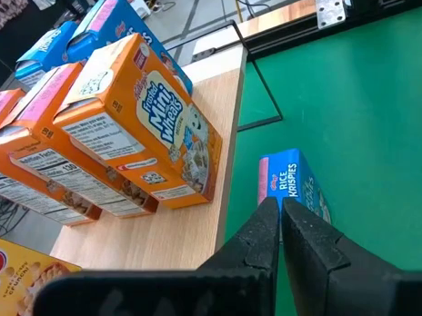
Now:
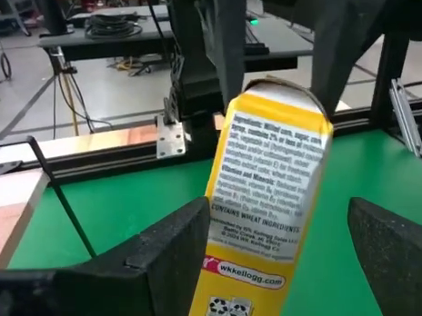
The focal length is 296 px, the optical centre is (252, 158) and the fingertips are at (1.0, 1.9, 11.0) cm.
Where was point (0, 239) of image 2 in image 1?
[233, 91]
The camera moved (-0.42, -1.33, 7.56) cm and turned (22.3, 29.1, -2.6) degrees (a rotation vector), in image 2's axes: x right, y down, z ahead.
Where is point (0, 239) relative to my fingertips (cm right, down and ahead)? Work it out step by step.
Same point in image 1: (233, 91)
Lens distortion: small
Corrected for the turn = (233, 91) rotated by (-22.3, -29.1, 2.6) degrees = (62, 204)
Parallax in x = 62 - 0 = 62 px
Pixels from centre = 62 - 252 = -190 px
Depth = (focal length * move right - pixels from centre * move ahead) / parallax = (296 * (-0.42) - (-190) * 7.56) / 62 = (-124.32 - (-1436.4)) / 62 = 1312.08 / 62 = 21.2 cm
Right of the camera ~ -18.3 cm
Down from the camera ~ 5.9 cm
Offset = (right, down, depth) - fingertips = (-18.3, 5.9, 21.2) - (1.0, 1.9, 11.0) = (-19.3, 4.0, 10.2) cm
Would the fingertips close on that exact spot? no
